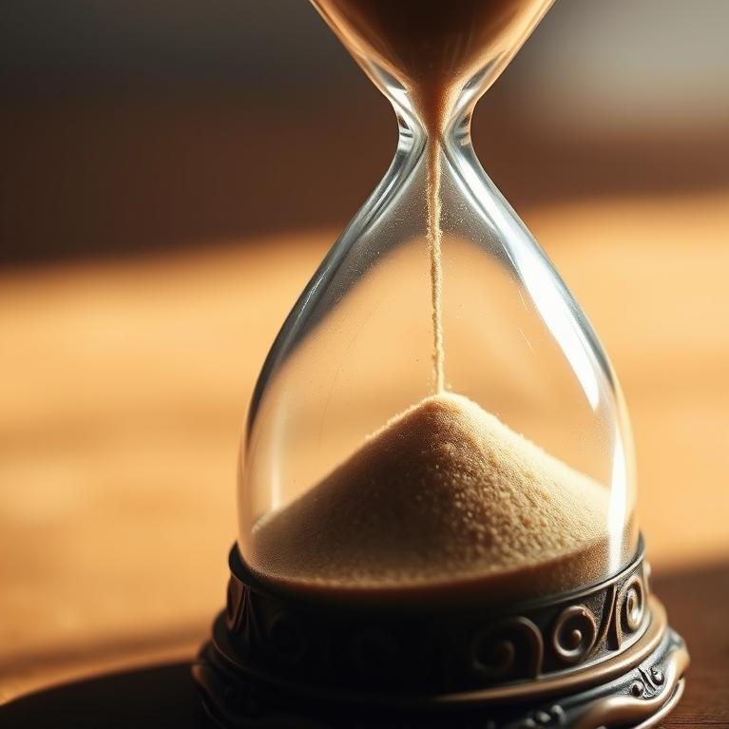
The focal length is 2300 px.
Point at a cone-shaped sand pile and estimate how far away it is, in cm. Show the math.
Position in the image: (441, 514)
Opposite edges: (257, 528), (607, 499)
Size in pixels = √((607 - 257)² + (528 - 499)²) = 351 px
Real size ≈ 5.4 cm
Distance from the camera = focal length · real size / size in pixels = 2300 · 5.4 / 351 = 35.4 cm
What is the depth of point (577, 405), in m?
0.364
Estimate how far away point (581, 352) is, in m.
0.366
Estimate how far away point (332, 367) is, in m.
0.362
